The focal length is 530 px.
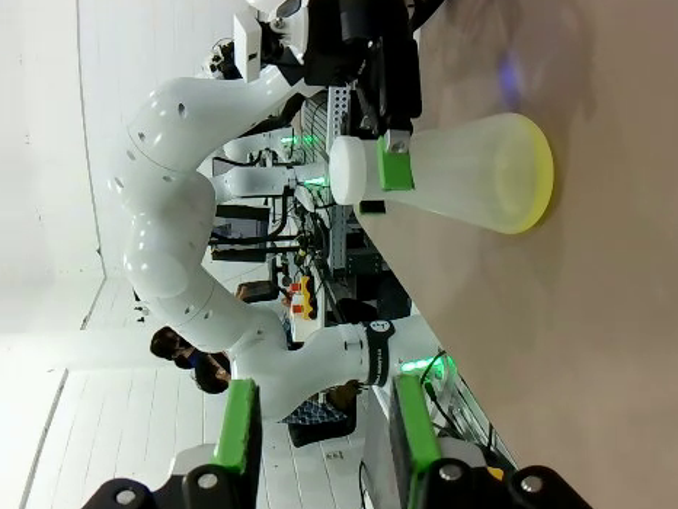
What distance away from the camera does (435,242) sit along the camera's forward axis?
2.157 ft

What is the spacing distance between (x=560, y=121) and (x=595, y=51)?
68 millimetres

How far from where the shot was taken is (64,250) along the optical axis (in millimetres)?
4135

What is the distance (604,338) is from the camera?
349 millimetres

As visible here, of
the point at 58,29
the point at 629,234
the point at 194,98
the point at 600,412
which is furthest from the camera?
the point at 58,29

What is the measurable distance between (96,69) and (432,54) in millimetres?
3821

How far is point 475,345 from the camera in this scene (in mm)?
559

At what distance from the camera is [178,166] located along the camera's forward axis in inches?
24.19

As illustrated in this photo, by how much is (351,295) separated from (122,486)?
268.3 centimetres

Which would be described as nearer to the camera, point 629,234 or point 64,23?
point 629,234

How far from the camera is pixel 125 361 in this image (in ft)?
11.67

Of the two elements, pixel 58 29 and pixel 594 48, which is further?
pixel 58 29

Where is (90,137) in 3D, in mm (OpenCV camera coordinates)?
(-1979, -959, 3850)

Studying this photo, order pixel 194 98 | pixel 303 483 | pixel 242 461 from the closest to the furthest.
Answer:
1. pixel 242 461
2. pixel 194 98
3. pixel 303 483

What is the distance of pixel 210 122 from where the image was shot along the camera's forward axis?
1.974ft

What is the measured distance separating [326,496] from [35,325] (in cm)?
277.0

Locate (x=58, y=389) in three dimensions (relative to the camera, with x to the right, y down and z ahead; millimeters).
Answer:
(-1937, 931, 3222)

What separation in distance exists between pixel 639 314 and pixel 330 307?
184.0 centimetres

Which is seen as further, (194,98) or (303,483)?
(303,483)

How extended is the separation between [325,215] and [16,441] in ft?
8.15

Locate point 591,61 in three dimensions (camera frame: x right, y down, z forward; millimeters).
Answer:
(187, -141, 340)

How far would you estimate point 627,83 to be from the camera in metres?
0.31

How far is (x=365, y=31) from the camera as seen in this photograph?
379mm
